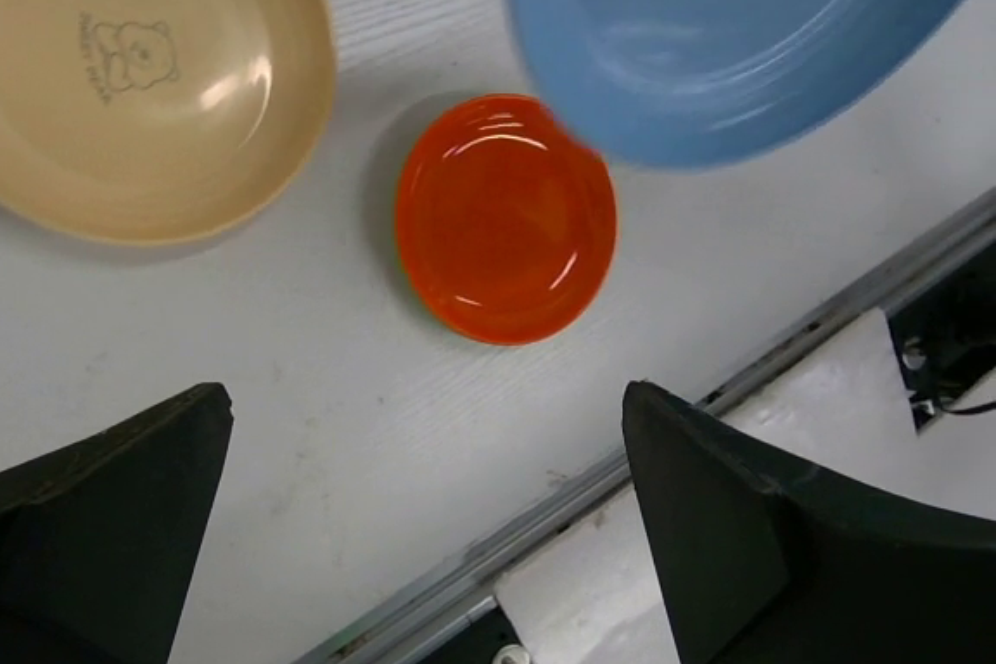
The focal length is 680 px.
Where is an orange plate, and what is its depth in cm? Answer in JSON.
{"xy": [505, 206], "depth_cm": 42.0}
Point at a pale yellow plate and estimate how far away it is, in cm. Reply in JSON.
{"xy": [118, 63], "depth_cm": 33.8}
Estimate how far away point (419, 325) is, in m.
0.414
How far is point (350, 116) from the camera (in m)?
0.388
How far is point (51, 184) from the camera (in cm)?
32.3
